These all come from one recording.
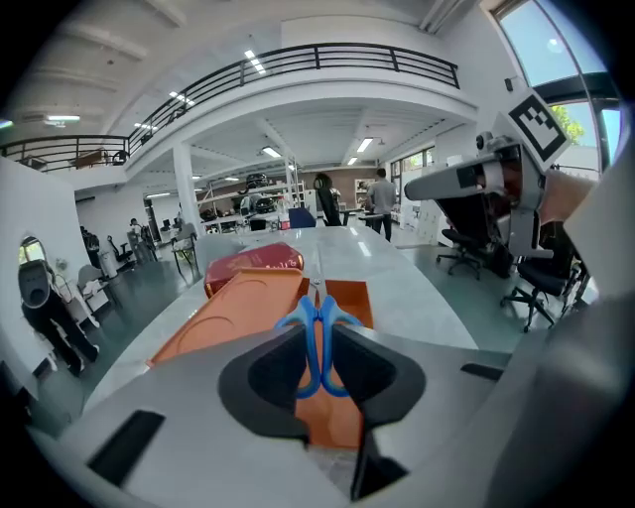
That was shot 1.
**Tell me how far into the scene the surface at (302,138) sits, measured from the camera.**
Seen from the camera, the surface at (302,138) lies at a depth of 345 centimeters.

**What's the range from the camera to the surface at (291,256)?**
Judging by eye, the surface at (291,256) is 43 centimeters from the camera.

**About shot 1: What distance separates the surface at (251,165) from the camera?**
In camera coordinates, the surface at (251,165) has a depth of 205 centimeters.

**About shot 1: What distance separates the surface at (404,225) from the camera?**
The surface at (404,225) lies at roughly 453 centimeters from the camera.

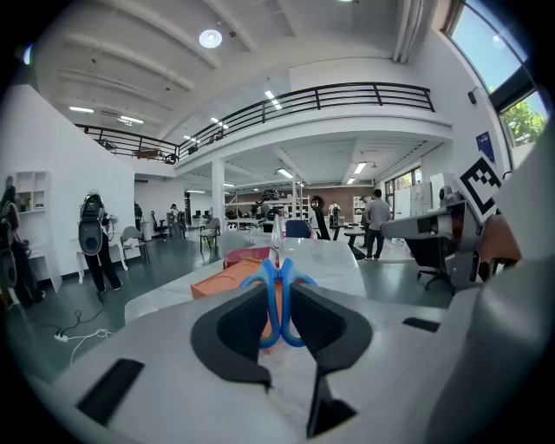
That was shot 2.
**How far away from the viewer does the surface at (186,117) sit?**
Relative to the camera, the surface at (186,117) sits at a depth of 371 centimeters.

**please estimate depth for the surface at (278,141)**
The surface at (278,141) is at a depth of 237 centimeters.

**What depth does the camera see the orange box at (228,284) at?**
The range from the camera to the orange box at (228,284) is 34 centimeters.

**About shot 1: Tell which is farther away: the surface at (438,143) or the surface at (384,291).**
Checking the surface at (438,143) against the surface at (384,291), the farther from the camera turns out to be the surface at (438,143).

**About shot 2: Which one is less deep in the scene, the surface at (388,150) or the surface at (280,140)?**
For the surface at (388,150) versus the surface at (280,140), closer to the camera is the surface at (280,140).

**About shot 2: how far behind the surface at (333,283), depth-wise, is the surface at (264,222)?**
The surface at (264,222) is more remote from the camera than the surface at (333,283) by 238 centimeters.

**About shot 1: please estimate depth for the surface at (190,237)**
The photo places the surface at (190,237) at a depth of 202 centimeters.

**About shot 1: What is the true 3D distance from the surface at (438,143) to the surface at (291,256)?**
The surface at (438,143) and the surface at (291,256) are 446 centimeters apart.

